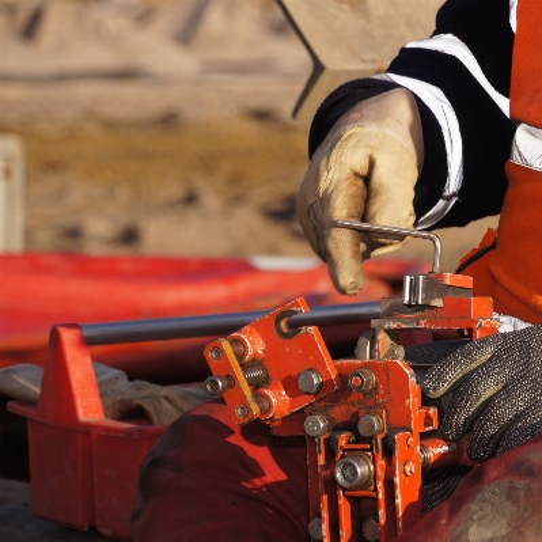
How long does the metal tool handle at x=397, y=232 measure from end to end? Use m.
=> 0.09 meters.
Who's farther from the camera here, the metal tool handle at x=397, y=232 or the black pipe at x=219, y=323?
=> The black pipe.
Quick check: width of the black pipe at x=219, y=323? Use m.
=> 0.02 meters.
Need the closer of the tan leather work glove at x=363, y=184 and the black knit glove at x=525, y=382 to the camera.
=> The black knit glove.
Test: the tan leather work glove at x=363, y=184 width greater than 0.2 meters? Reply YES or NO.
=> NO.
